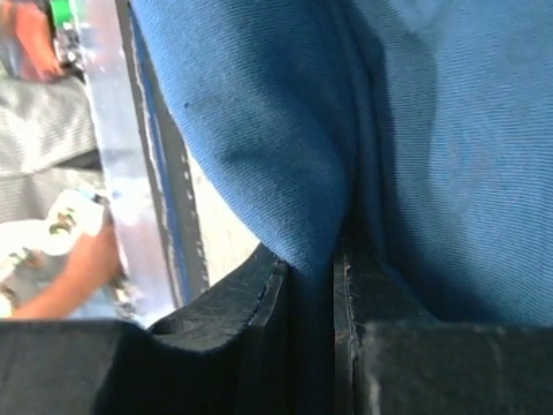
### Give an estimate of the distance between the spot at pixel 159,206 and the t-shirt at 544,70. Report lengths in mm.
381mm

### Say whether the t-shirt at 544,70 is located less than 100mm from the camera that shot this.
yes

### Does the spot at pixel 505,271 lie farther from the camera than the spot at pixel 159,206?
no

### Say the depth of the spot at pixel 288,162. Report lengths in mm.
112mm

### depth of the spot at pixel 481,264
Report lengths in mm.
104mm

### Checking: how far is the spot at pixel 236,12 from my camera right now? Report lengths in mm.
109mm

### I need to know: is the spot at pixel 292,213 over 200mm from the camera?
no

